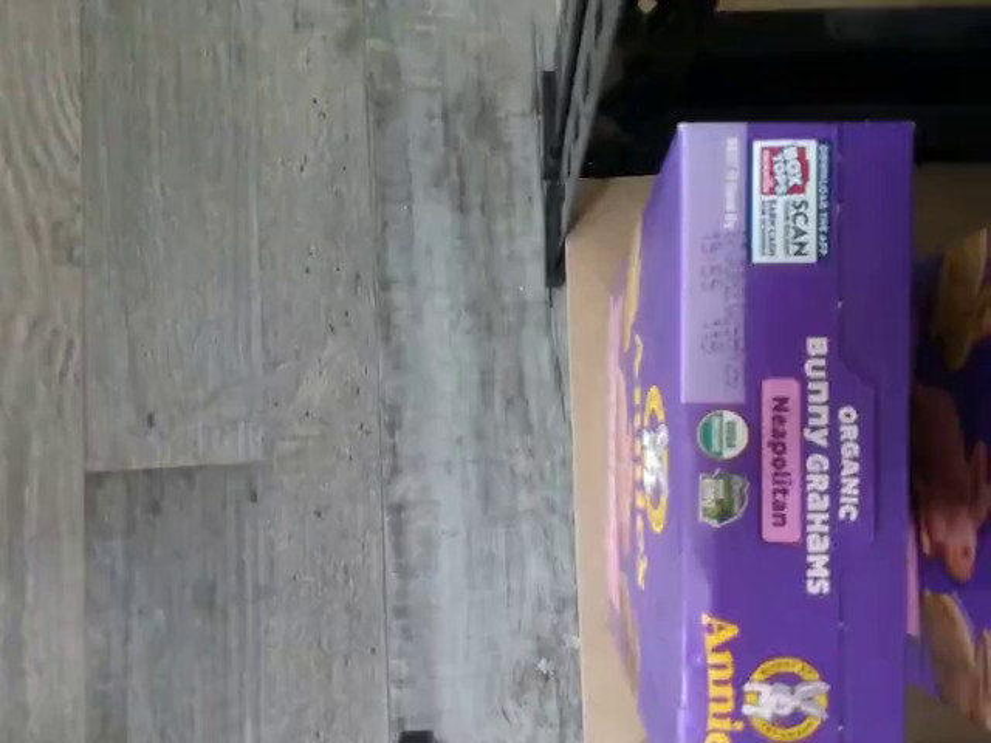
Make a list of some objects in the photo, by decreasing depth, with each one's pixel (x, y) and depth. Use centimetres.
cardboard box: [951, 202]; 38.2 cm
purple snack box: [949, 640]; 27.1 cm
purple snack box: [759, 525]; 18.1 cm

